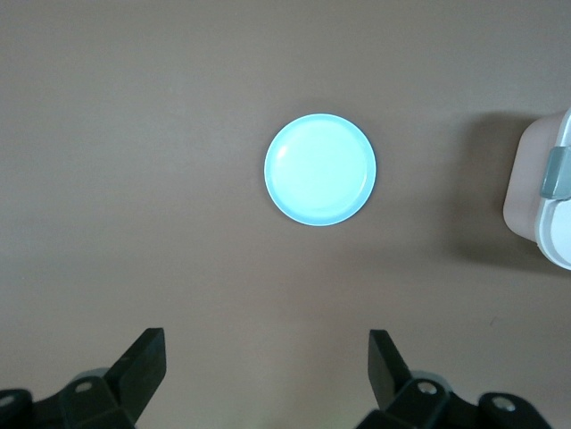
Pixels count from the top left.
Q: From the camera, how far is the point at (356, 38) in centimeters? Return JSON.
A: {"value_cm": 56.3}
Q: Estimate the distance between the camera and the point at (26, 293). I need it in centimeters. Return JSON.
A: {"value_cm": 67.0}
Q: does the point at (37, 277) sit further than 40 centimetres away from the lens
Return JSON.
A: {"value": true}
Q: How much distance separates the camera from the point at (40, 100) in centimeters? Return JSON.
A: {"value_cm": 61.3}
Q: Give me the depth of the point at (105, 231). I need it in centimeters. Return JSON.
A: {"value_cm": 64.1}
Q: distance camera the point at (450, 249)
I need it in centimeters. Return JSON.
A: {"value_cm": 60.3}
